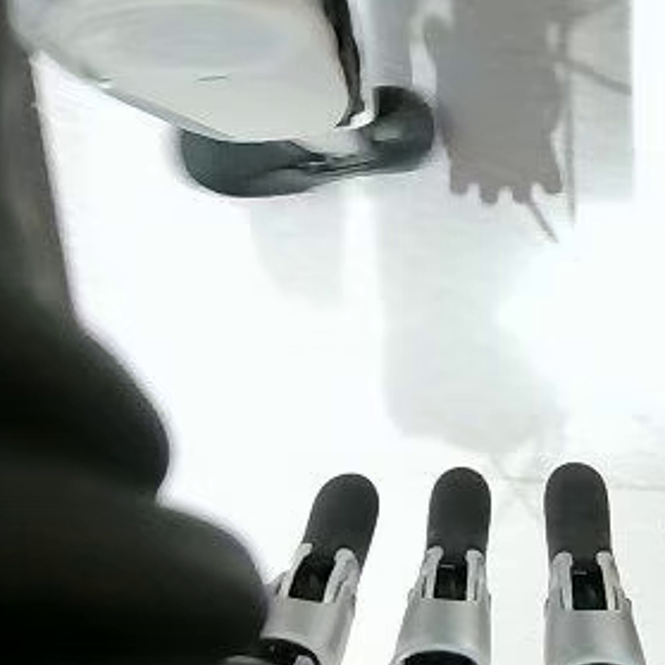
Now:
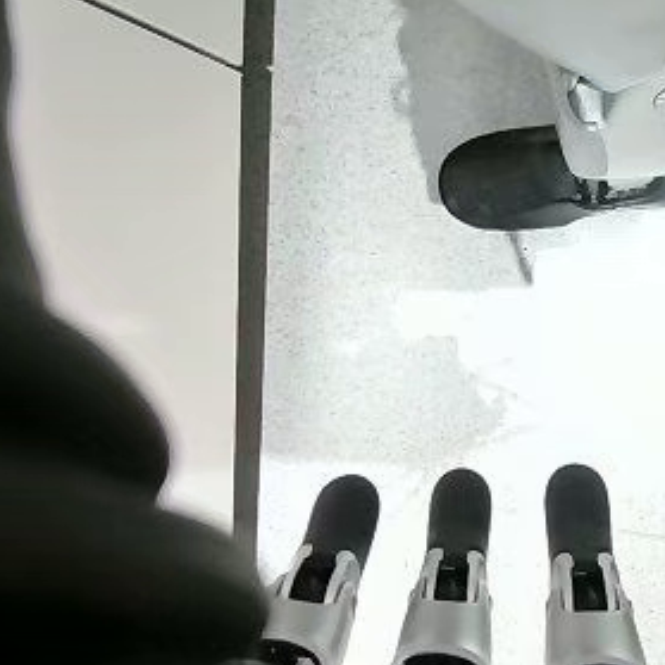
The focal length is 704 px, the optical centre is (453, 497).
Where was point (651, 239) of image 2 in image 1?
[423, 196]
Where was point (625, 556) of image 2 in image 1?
hidden
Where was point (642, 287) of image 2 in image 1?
[424, 243]
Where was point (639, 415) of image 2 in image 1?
[448, 367]
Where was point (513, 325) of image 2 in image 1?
[315, 295]
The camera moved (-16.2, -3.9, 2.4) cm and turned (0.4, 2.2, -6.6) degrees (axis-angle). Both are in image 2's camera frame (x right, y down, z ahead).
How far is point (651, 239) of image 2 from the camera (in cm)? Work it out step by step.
In image 1: (423, 196)
Lens distortion: small
Corrected for the turn = (423, 196) rotated by (-0.4, -2.2, 6.6) degrees = (431, 198)
Shift in x = 431 - 651 = -220 px
Pixels from centre = 431 - 453 = -22 px
Depth = (focal length * move right - pixels from centre * move ahead) / shift = (704 * (-16.2) - (-22) * 2.4) / (-220) = (-11404.8 - (-52.8)) / (-220) = -11352 / (-220) = 51.6 cm
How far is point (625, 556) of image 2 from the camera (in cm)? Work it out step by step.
In image 1: hidden, so can't triangulate
Estimated depth ≈ 59.9 cm
